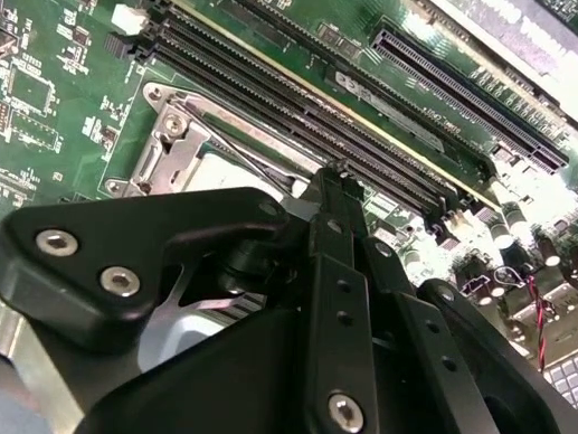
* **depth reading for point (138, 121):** 0.19 m
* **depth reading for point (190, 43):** 0.16 m
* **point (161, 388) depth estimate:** 0.06 m
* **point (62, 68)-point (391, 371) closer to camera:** point (391, 371)
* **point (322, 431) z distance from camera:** 0.06 m
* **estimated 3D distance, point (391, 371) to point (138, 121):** 0.15 m
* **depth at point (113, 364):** 0.07 m
